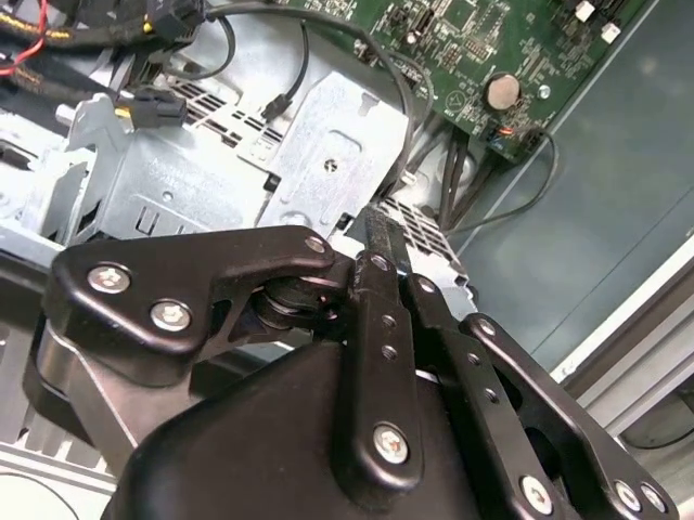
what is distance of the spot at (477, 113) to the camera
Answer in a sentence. I'd say 27.6cm.
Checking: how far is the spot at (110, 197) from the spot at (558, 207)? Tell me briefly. Roughly 23.5cm.
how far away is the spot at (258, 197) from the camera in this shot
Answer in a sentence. I'd estimate 21.1cm.
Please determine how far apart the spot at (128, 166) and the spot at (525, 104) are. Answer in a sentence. That's roughly 23.7cm.
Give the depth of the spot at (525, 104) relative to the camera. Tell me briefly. 27.5cm.
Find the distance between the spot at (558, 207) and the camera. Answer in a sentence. I'd say 23.9cm.
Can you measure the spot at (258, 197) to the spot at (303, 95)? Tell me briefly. About 10.2cm, straight-line.
